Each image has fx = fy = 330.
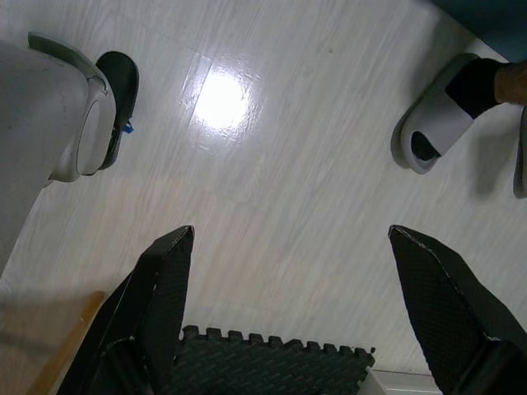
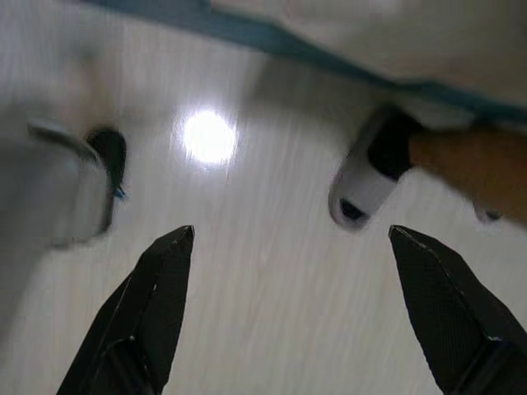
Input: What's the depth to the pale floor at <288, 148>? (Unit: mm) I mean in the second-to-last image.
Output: 628
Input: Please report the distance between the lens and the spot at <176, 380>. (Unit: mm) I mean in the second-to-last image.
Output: 704
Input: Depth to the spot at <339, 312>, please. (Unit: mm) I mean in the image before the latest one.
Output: 785
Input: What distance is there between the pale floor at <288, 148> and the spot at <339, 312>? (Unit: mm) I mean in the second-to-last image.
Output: 417
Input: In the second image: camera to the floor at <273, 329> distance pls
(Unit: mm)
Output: 715
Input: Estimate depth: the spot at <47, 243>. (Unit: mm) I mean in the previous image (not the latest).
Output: 572
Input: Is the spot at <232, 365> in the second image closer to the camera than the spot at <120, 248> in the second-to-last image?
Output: No
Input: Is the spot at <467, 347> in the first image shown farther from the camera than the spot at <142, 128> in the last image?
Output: No
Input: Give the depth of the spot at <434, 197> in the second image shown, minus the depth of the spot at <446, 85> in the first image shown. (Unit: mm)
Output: 95
